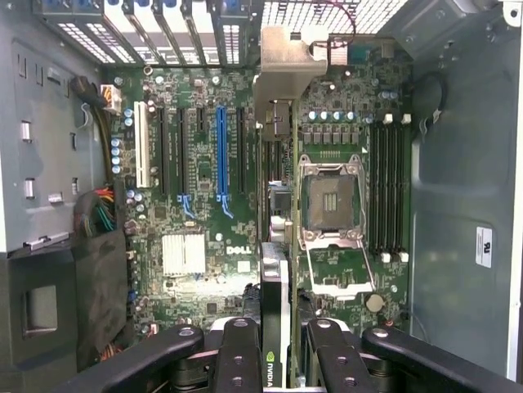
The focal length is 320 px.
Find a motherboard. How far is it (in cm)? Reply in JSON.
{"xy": [193, 159], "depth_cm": 34.0}
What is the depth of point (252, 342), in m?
0.09
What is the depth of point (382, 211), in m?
0.35
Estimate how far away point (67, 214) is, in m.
0.26
